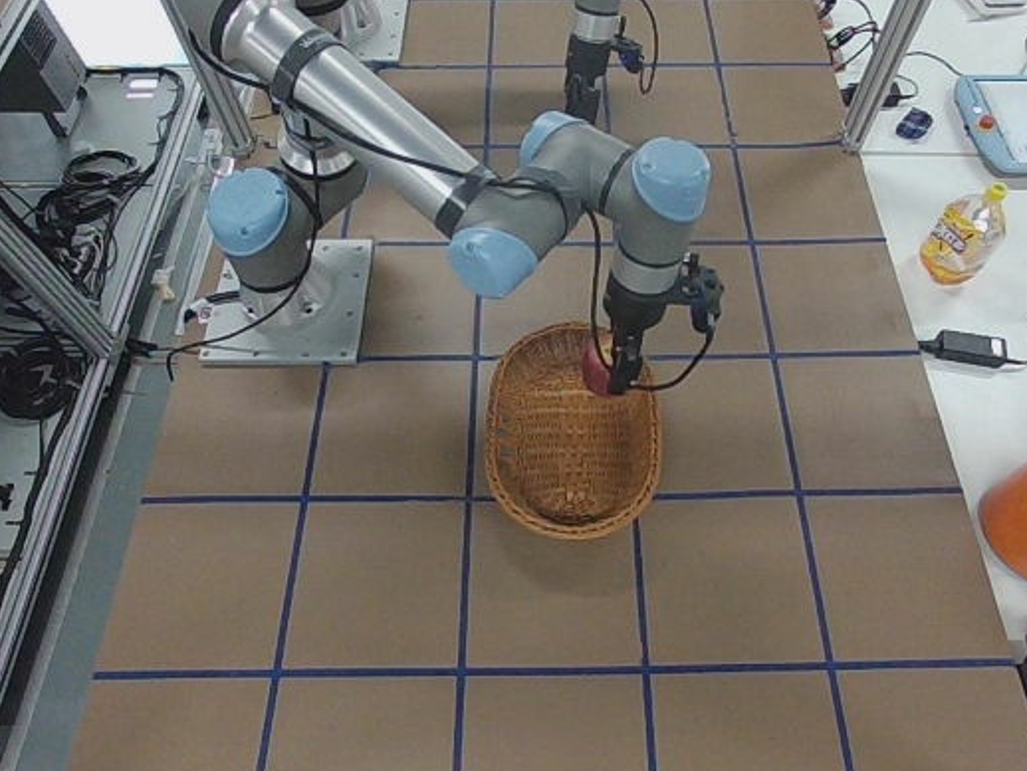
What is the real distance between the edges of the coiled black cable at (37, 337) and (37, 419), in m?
0.236
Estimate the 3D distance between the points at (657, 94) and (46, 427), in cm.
168.5
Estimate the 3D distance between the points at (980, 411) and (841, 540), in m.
0.395
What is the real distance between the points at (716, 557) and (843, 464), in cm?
24.9
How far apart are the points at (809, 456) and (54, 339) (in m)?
1.900
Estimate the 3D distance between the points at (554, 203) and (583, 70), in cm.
68.3
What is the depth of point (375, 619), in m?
0.978
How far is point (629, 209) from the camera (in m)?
0.694
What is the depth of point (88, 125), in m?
2.421
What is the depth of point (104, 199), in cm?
221.6
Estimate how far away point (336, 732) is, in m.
0.909
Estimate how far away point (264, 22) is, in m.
0.665
